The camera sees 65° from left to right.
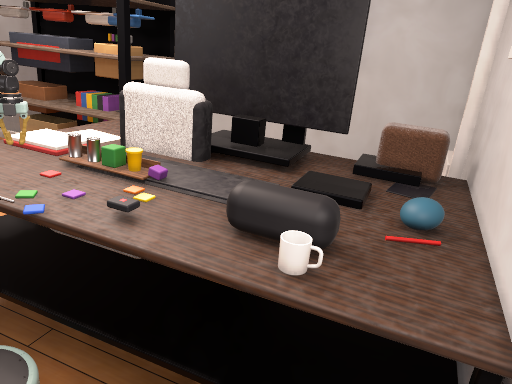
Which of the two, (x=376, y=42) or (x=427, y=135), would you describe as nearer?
(x=427, y=135)

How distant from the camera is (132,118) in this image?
206.8cm

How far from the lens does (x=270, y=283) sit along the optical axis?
1025mm

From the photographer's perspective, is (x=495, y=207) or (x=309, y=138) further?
(x=309, y=138)

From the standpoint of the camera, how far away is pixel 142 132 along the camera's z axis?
81.44 inches

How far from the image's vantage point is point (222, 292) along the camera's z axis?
1636 millimetres

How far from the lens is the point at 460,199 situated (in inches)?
70.91

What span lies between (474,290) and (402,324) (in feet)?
1.009

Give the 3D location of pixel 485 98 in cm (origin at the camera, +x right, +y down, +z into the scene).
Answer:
(122.1, -49.7, 211.9)

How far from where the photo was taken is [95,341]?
1795mm

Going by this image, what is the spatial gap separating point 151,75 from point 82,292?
1082 mm

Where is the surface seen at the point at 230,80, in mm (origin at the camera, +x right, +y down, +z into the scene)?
(-139, -606, 2165)

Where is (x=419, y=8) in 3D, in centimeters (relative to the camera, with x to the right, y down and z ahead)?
(116.7, -131.0, 284.3)

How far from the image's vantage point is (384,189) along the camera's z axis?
1.841 meters

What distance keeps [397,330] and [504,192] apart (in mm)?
666

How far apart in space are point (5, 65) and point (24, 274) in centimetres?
87.1

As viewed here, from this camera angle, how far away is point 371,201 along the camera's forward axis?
5.489ft

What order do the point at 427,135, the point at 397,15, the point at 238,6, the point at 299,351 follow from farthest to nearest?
the point at 397,15
the point at 238,6
the point at 427,135
the point at 299,351

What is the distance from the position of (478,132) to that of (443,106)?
0.954m

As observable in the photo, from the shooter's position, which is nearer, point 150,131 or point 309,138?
point 150,131

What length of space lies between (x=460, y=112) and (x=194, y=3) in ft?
6.706

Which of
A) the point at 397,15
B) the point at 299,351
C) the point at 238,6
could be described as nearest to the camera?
the point at 299,351

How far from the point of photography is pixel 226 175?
1806 mm
